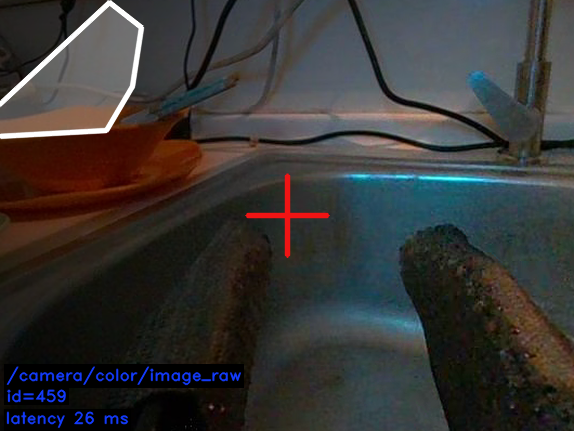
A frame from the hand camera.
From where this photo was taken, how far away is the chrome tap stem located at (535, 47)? 34.2 cm
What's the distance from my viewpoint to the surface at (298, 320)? 41.0 cm
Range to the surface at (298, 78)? 47.3 cm
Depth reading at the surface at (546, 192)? 32.3 cm
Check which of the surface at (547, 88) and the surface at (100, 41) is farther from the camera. the surface at (100, 41)
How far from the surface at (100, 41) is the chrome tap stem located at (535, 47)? 52.4 cm
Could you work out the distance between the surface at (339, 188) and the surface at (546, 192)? 16.5 cm
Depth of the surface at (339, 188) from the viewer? 38.6 cm
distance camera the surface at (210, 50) 44.9 cm
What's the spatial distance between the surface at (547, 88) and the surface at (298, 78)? 24.4 cm
